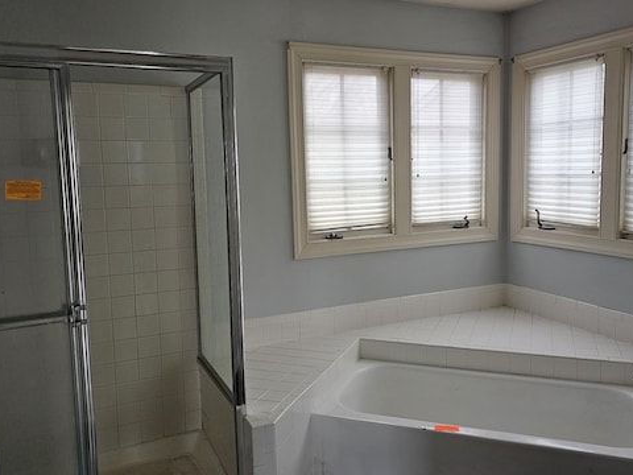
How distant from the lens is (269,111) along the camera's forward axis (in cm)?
318

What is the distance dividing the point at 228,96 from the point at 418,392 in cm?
193

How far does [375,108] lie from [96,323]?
2.02 meters

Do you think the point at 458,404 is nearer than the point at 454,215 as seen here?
Yes

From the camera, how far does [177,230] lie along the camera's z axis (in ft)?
10.2

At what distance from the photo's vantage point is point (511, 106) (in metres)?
3.74

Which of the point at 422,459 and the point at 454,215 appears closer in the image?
the point at 422,459

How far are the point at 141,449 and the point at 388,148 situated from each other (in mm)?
2265

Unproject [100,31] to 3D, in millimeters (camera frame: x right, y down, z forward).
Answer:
(-1052, -1010, 2802)

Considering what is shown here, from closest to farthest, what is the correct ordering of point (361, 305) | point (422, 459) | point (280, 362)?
point (422, 459) < point (280, 362) < point (361, 305)

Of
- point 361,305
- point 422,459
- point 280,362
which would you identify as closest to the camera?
point 422,459

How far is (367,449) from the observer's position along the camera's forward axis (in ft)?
8.67

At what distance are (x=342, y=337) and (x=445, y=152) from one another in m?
1.40

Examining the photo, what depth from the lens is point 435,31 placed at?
3.58 metres

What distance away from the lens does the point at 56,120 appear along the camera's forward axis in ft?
7.57

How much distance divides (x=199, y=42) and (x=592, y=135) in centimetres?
230

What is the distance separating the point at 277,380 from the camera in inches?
109

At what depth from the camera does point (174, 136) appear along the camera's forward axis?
3.06 meters

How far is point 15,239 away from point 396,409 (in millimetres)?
2112

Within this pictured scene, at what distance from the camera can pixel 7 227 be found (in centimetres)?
239

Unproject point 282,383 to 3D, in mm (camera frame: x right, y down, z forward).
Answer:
(-161, 707, 2734)

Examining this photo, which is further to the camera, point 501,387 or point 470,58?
point 470,58

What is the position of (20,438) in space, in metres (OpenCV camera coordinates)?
(-1.27, 0.86, 2.48)
